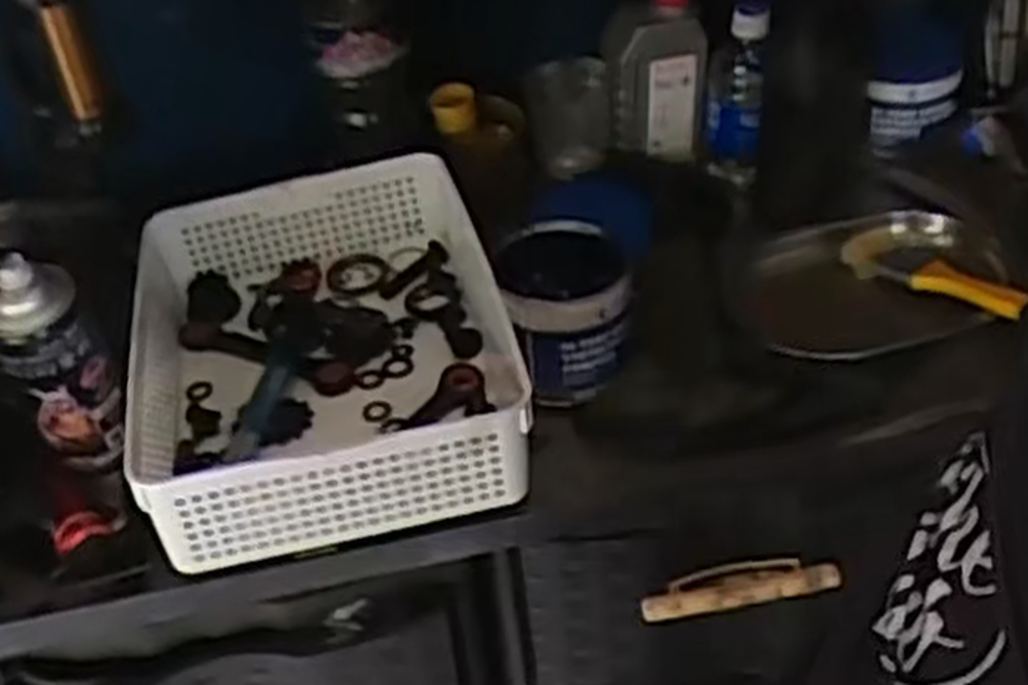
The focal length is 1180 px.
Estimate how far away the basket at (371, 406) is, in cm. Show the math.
Opposite edges: (124, 469), (529, 374)
Physical size ≈ 29.7 cm
Size in pixels = √((529 − 124)² + (469 − 374)²) = 416 px
Depth = focal length × physical size / size in pixels = 1180 × 29.7 / 416 = 84.2 cm
